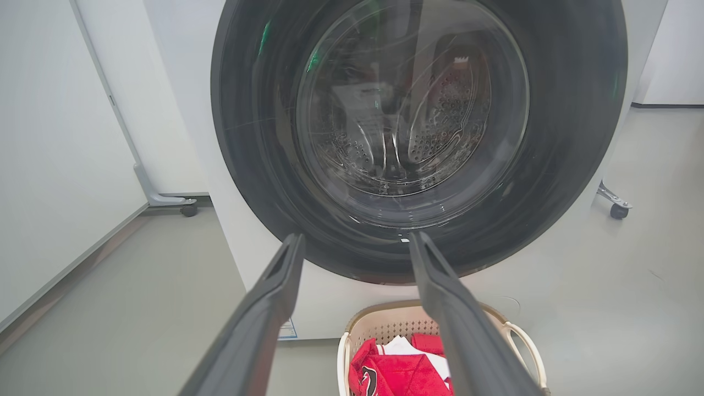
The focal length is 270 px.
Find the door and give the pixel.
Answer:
(417,110)

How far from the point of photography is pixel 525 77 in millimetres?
269

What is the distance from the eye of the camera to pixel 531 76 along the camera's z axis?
26.5cm

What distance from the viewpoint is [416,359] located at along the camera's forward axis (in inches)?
14.06
